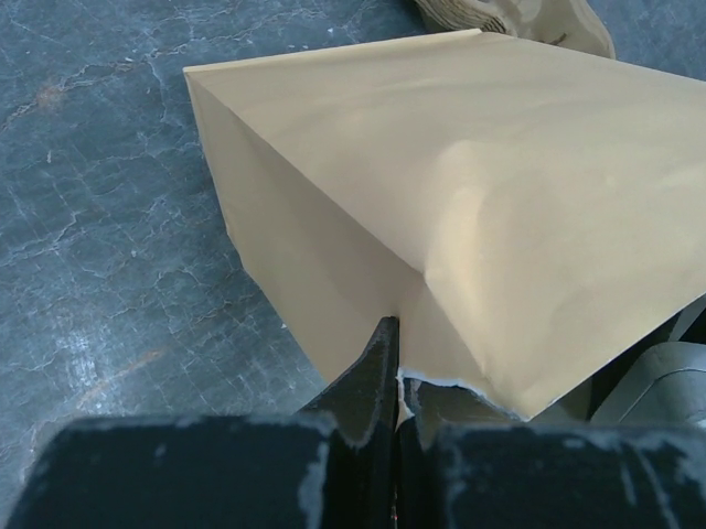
Input: farther from camera: point (91, 393) or point (541, 36)?
Output: point (541, 36)
Input: In this picture, how far from the camera is point (382, 170)? Answer in metres. A rough figure will do.
Output: around 0.16 meters
Input: I'd like the distance from the camera to point (53, 331). Answer in metres. A rough figure will do.
Output: around 0.30 meters
